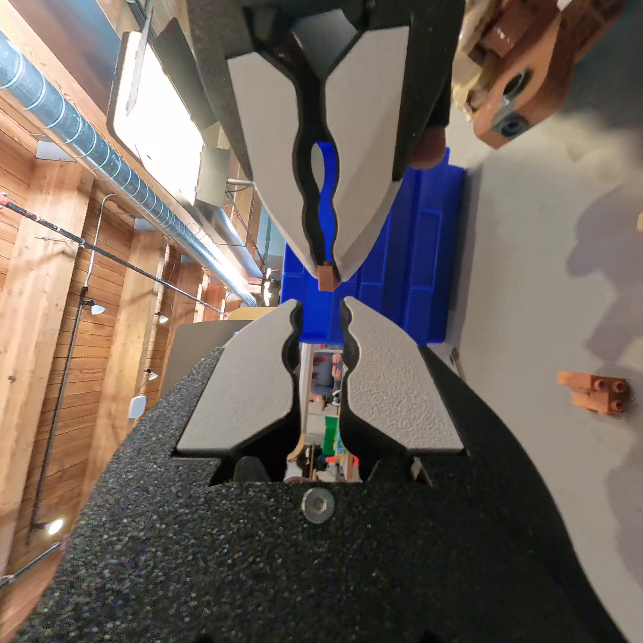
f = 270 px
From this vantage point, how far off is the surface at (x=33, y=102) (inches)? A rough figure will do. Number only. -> 60
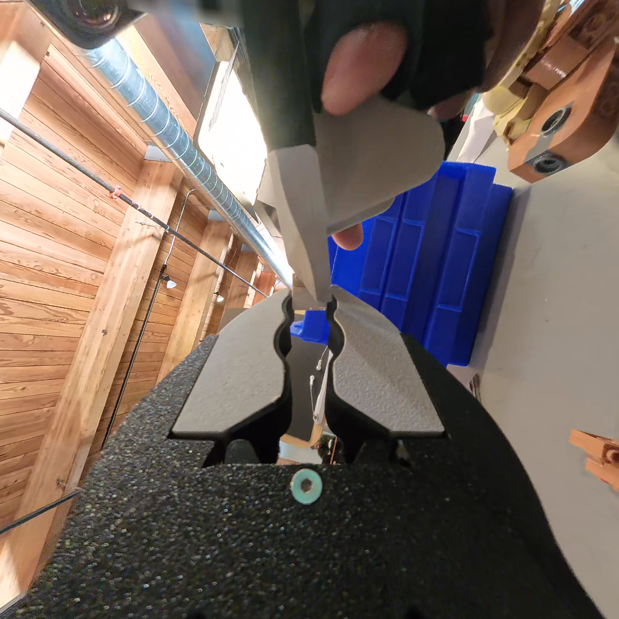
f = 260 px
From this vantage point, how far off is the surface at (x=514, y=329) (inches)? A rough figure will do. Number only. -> 8
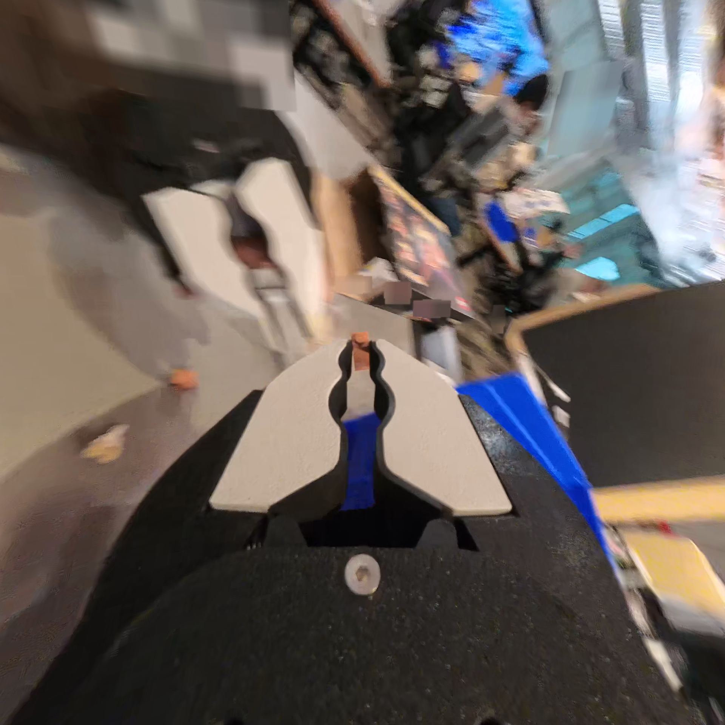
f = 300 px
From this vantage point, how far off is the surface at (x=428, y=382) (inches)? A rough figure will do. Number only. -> 4
